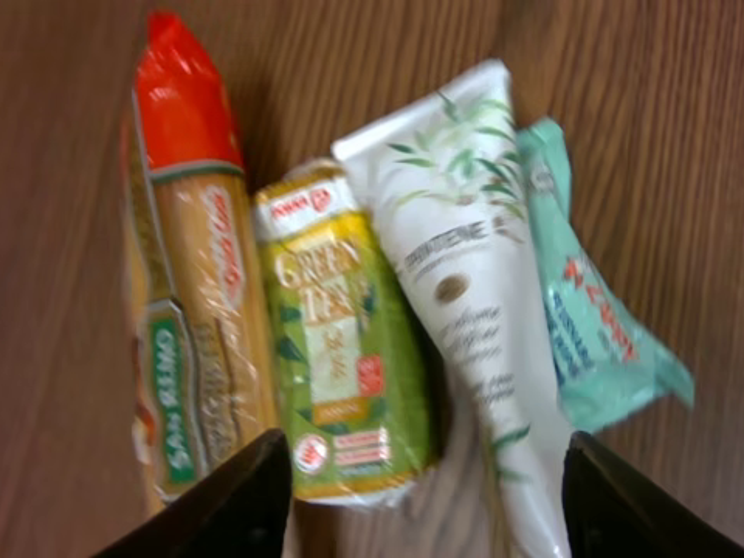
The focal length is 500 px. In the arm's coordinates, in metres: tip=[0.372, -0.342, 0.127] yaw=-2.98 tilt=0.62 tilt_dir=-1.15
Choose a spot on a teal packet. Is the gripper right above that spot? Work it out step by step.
Teal packet: at (620, 369)
Where the gripper would land: (477, 404)
Offset right in the picture ~ 0.059 m
Offset up in the picture ~ 0.017 m
Picture right, in the arm's axes = (cos(yaw), sin(yaw)) = (cos(-2.98), sin(-2.98)) = (-0.987, -0.161)
Picture up, in the arm's axes = (-sin(yaw), cos(yaw)) = (0.161, -0.987)
Move = offset right * picture right + offset up * picture up = 0.059 * (-0.987, -0.161) + 0.017 * (0.161, -0.987) = (-0.055, -0.026) m
New position = tip + move = (0.372, -0.342) + (-0.055, -0.026) = (0.317, -0.368) m
Length of the move = sqrt((-0.055)**2 + (-0.026)**2) = 0.061 m
Lined up (within 0.02 m)? 0.061 >= 0.02, so no
